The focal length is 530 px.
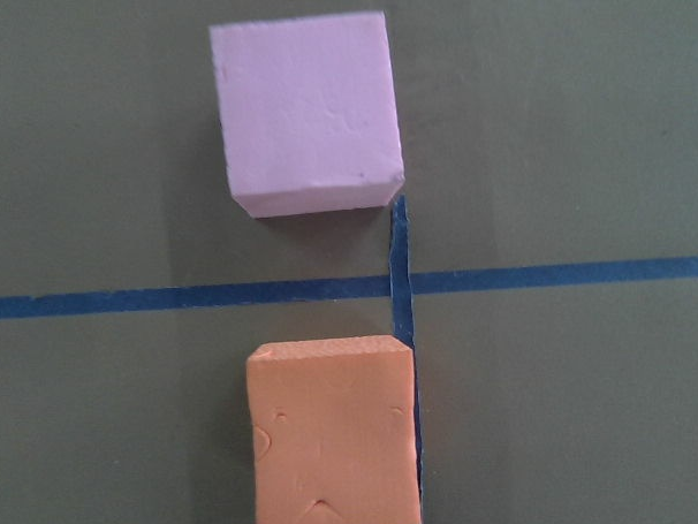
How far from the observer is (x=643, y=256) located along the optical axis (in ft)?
0.841

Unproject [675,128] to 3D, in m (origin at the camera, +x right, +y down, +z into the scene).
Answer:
(0.158, -0.065, 0.260)

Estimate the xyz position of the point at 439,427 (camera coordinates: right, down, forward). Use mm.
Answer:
(42, 76, 247)

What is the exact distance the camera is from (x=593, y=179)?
25.7 centimetres

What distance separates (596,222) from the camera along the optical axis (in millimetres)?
256

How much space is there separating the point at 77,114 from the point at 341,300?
0.148 metres

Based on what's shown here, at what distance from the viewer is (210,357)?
0.242 meters

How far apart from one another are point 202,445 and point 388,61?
0.181 m

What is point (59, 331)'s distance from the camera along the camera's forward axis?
0.238 meters

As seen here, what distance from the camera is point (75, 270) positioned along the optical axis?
0.239 meters

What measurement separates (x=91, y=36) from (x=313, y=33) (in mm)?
122

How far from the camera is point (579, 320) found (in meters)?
0.253

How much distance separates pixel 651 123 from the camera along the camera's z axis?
0.851ft

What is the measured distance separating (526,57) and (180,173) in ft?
0.567

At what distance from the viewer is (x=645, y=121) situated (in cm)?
25.9

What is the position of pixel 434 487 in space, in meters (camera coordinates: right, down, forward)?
(0.039, 0.103, 0.246)

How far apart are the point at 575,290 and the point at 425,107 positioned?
112 millimetres

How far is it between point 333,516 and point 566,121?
0.203m
